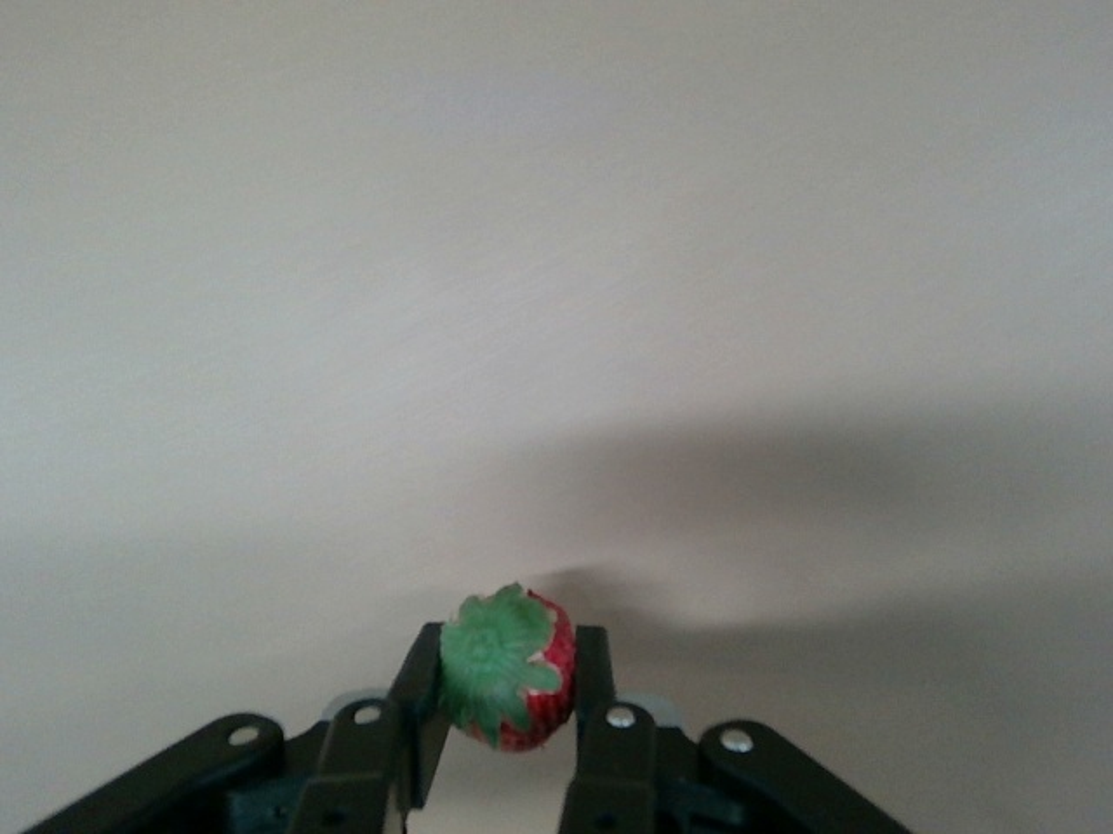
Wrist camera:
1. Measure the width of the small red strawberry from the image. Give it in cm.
Around 2.8 centimeters, I'd say.
